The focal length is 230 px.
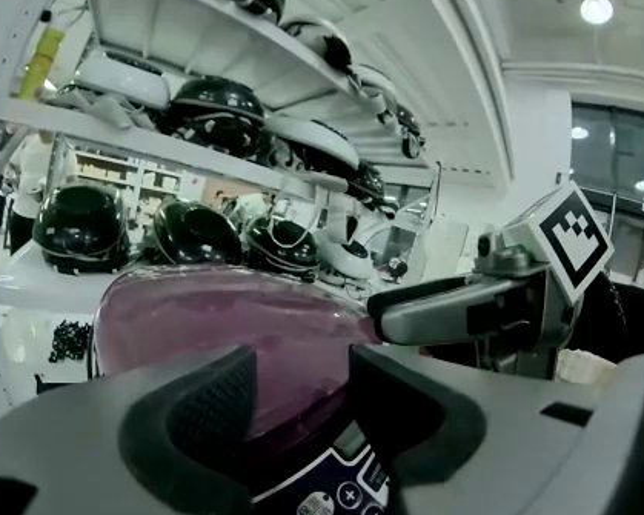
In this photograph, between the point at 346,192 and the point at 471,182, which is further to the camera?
the point at 471,182

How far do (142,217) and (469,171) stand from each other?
6.54 meters

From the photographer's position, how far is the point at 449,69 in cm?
128.1

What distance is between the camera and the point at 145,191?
3816 mm

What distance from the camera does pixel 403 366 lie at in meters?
0.08

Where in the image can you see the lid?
(222,318)

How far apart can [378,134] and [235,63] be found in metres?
0.78

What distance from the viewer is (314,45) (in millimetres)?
578

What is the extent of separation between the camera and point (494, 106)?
182.7 cm

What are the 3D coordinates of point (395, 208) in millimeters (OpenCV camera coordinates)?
(345, -224, 1050)

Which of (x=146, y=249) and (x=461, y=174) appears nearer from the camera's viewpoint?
(x=146, y=249)

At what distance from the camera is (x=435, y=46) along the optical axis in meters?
1.10

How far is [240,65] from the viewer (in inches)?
27.21

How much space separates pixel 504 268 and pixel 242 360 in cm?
19.4

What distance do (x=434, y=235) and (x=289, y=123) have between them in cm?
411.6

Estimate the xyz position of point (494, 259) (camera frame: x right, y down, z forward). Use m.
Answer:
(0.148, 0.004, 0.180)

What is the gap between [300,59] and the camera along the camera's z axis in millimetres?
566

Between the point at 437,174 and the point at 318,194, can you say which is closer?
the point at 318,194
